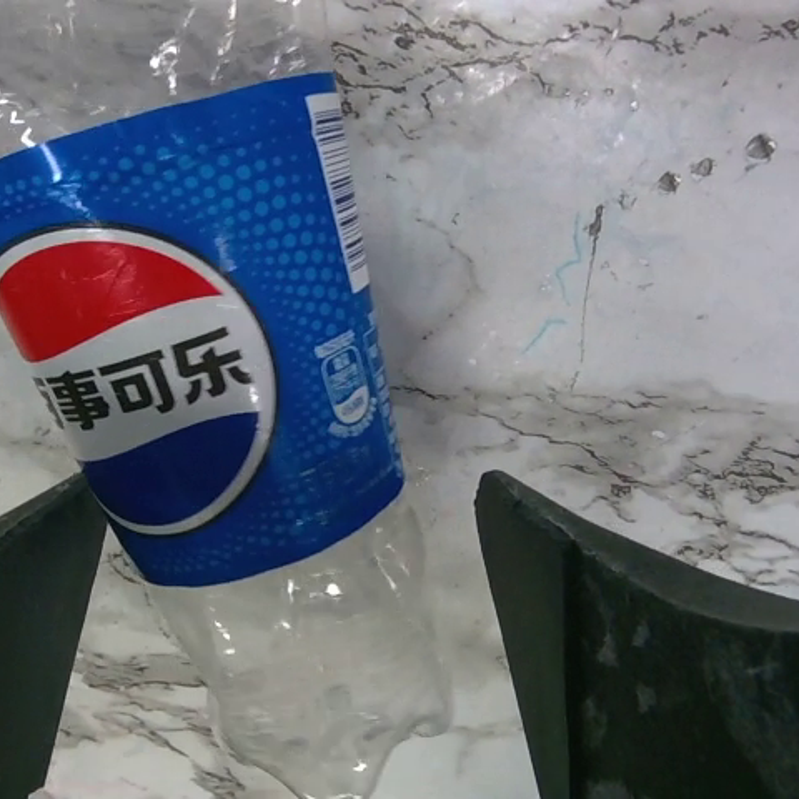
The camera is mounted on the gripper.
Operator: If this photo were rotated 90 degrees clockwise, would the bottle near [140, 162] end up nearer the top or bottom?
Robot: top
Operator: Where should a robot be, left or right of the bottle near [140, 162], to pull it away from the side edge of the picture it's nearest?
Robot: right
